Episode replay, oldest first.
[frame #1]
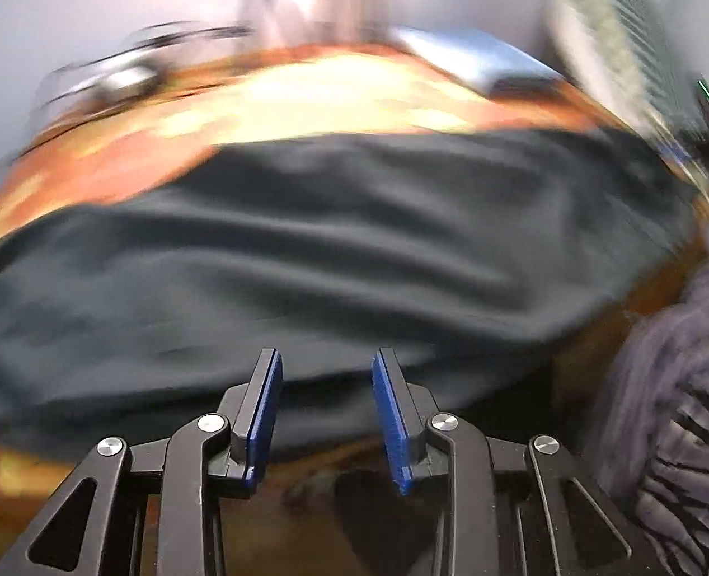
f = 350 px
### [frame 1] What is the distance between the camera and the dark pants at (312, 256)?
219 mm

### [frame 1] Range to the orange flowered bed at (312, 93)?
389 mm

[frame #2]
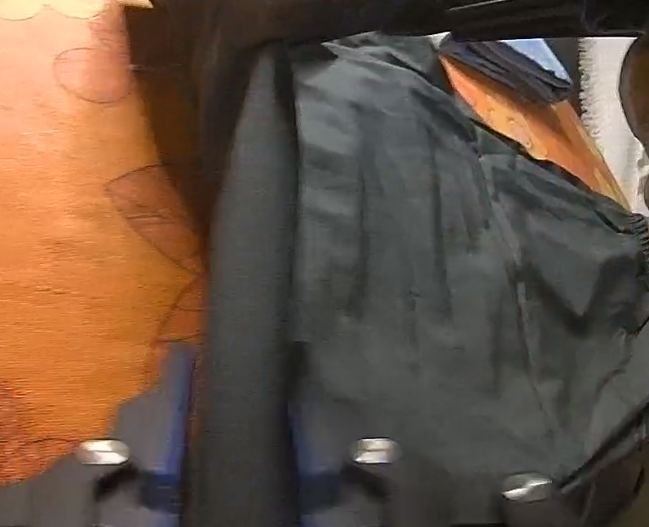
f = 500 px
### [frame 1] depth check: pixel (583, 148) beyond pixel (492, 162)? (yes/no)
yes

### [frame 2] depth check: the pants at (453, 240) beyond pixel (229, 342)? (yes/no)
yes

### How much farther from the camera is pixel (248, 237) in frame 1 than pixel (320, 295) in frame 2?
64 mm

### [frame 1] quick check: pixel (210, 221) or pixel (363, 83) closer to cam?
pixel (210, 221)

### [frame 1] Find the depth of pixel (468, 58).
473 mm

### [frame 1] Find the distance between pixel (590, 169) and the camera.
312 mm

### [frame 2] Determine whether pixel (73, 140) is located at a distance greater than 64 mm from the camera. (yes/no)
yes

